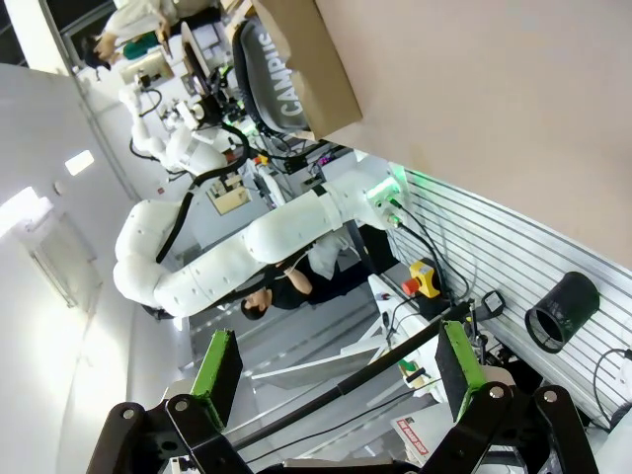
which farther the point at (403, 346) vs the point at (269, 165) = point at (269, 165)
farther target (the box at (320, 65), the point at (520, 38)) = box at (320, 65)
